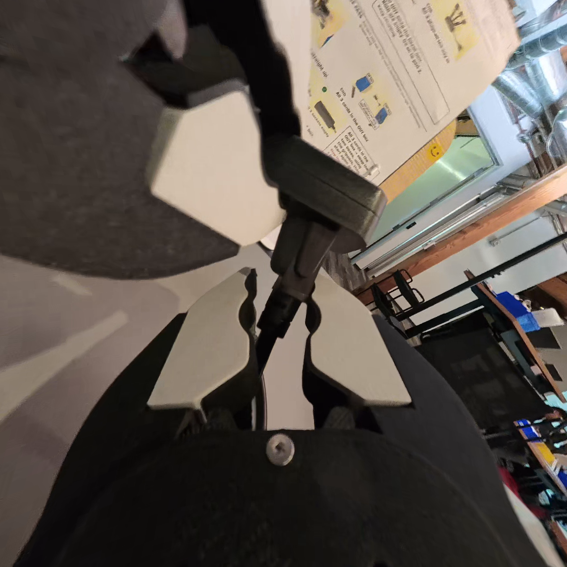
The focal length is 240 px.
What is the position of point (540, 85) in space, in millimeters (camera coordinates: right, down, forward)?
(2509, -1936, 2322)

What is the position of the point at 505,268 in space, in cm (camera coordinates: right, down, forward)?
(146.2, -10.0, 156.7)

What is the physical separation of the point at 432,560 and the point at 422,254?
10.472 ft

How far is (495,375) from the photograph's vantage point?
4.018 ft

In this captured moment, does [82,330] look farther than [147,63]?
Yes

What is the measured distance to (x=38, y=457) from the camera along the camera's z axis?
11.9 cm

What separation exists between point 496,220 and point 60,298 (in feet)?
10.835

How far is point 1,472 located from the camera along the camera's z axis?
0.109 meters

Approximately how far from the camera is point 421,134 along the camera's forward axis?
355 mm

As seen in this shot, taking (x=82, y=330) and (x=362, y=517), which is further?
(x=82, y=330)

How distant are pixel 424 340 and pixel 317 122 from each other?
2885mm

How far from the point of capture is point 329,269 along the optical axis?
3124 mm

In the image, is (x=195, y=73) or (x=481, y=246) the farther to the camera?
(x=481, y=246)

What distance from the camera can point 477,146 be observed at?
359.6 cm

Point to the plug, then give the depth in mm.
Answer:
[299, 260], 100 mm

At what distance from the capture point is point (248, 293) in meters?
0.107

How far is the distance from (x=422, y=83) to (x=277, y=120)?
384mm

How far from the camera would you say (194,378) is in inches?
2.73
